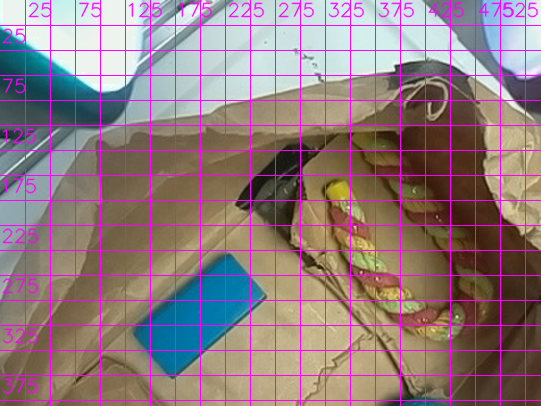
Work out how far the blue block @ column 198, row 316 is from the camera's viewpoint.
About 24.5 cm.
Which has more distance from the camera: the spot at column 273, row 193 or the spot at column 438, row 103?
The spot at column 273, row 193.
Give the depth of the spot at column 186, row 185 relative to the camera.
About 23.5 cm.
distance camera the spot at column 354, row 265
About 25.6 cm.
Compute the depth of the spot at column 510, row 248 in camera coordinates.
About 26.0 cm.
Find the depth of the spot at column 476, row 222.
About 26.6 cm.
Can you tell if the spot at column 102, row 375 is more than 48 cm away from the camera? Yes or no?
No.
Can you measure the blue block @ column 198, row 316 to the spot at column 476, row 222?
About 16.2 cm.
